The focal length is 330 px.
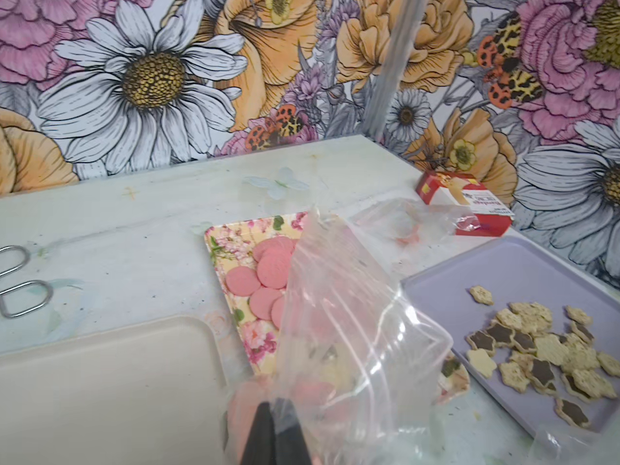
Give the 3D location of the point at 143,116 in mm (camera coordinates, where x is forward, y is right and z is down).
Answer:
(523, -279, -180)

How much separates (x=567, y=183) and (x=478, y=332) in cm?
41.5

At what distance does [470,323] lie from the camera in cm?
43.7

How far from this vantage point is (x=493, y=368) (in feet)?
1.258

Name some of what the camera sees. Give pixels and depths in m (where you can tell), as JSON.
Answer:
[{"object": "bag", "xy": [357, 354]}, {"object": "cookies", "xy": [544, 347], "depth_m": 0.412}]

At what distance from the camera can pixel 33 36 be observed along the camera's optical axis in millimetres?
387

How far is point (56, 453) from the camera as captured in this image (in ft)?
0.758

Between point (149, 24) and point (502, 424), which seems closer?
point (502, 424)

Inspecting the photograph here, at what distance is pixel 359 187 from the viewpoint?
65.0 centimetres

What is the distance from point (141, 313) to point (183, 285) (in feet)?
0.183

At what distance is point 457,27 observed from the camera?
73.2 centimetres

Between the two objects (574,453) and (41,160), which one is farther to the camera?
(41,160)

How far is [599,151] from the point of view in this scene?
0.619 meters

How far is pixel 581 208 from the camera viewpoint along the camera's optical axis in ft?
2.153

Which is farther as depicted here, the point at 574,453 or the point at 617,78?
the point at 617,78

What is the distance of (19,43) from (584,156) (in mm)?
888

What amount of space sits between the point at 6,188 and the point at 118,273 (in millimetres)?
256

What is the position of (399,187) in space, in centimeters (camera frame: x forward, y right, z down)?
(68.3, 17.4, -8.4)
